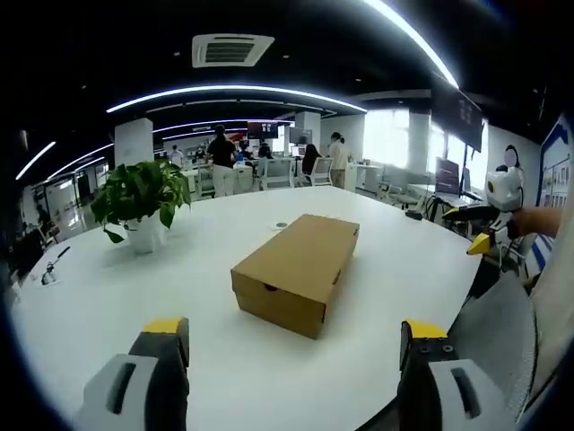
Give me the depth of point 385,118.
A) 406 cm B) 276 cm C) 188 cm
A) 406 cm

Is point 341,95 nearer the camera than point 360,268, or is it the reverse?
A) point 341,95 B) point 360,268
B) point 360,268

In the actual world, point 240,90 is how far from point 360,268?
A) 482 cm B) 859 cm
A) 482 cm

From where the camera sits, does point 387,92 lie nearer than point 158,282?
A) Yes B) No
B) No

